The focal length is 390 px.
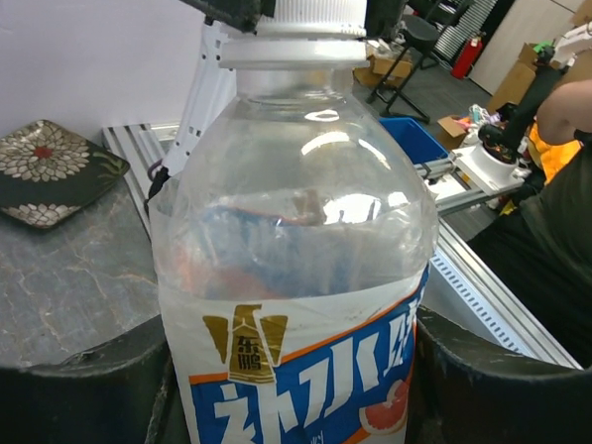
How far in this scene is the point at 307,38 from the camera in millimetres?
73

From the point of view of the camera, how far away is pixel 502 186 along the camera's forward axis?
93.8 centimetres

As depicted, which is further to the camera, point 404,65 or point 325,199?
point 404,65

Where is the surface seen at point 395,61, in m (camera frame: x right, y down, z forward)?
(0.728, -1.174, 2.834)

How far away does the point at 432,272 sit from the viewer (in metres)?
0.754

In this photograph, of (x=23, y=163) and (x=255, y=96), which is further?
(x=23, y=163)

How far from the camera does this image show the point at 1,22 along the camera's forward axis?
0.558m

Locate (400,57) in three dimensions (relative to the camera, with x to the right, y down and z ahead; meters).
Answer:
(0.758, -1.193, 2.809)

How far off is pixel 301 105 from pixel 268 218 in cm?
2.7

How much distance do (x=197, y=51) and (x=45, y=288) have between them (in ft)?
1.620

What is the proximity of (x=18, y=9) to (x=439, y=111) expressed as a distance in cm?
300.7

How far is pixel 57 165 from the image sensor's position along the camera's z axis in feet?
2.124

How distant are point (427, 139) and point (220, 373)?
187.6 cm

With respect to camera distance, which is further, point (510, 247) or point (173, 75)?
point (510, 247)

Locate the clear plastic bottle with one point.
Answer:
(299,286)

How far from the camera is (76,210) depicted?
59.7cm

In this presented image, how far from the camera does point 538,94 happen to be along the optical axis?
843mm

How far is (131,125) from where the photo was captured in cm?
78.3
